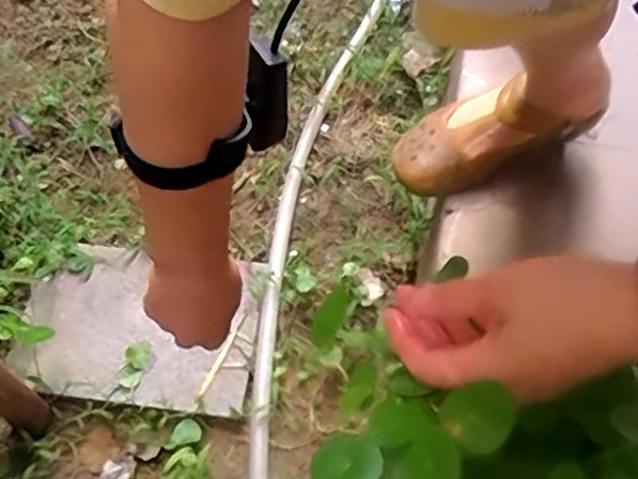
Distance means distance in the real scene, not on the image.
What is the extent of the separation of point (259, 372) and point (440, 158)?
0.335 m

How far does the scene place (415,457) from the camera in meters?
0.316

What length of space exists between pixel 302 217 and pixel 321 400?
0.834 feet

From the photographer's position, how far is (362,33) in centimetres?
105.6

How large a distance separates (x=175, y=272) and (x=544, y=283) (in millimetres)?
267

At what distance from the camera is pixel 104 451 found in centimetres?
79.1

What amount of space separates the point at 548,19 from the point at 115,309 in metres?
0.627

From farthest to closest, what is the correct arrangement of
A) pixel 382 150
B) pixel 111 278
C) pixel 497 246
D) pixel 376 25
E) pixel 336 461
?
pixel 376 25, pixel 382 150, pixel 111 278, pixel 497 246, pixel 336 461

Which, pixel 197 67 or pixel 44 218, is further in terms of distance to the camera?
pixel 44 218

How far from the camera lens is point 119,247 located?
2.912 feet

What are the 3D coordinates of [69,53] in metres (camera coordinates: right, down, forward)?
(-0.402, -0.300, 1.054)

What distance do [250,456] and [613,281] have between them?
544mm

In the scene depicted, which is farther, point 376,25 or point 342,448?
point 376,25

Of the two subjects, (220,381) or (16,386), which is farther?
(220,381)

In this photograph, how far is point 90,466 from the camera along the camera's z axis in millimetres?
781

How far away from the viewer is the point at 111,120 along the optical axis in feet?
3.300

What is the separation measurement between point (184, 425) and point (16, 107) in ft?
1.863

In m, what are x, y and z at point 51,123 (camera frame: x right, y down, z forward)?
(-0.410, -0.178, 0.999)

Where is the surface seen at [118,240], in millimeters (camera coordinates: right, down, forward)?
(-278, 1, 904)

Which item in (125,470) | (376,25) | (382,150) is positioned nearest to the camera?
(125,470)

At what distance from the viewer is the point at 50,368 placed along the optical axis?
0.790m

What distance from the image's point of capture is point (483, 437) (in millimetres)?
294

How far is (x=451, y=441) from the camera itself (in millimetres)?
300
